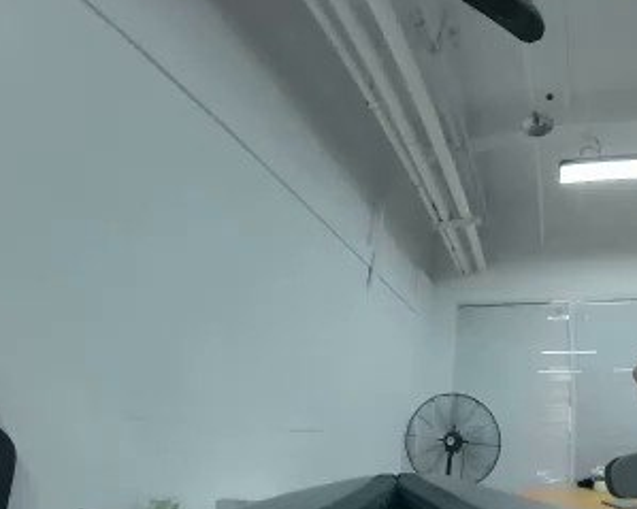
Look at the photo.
distance camera the standing fan at column 450, row 439
Use m. A rough figure will do. Answer in a sentence. Along the camera's viewing axis, the standing fan at column 450, row 439 is 2.1 meters out.
Measure the straight-line distance from the standing fan at column 450, row 439 to the spot at pixel column 520, row 188. Use m. A rough figure will do. Answer in a sentence. As the crow flies, the standing fan at column 450, row 439 to the spot at pixel column 520, row 188 is 2.6 meters.
From this vantage point, how far off is the spot at pixel column 105, row 177, in m? A rough figure will do. Answer in a sentence. Seen from the camera, the spot at pixel column 105, row 177 lies at a depth of 0.9 meters.
In terms of depth, which comes first from the camera: the spot at pixel column 531, row 320 or the spot at pixel column 520, row 188? Answer in a sentence. From the camera's viewpoint, the closer of the spot at pixel column 531, row 320 and the spot at pixel column 520, row 188 is the spot at pixel column 531, row 320.
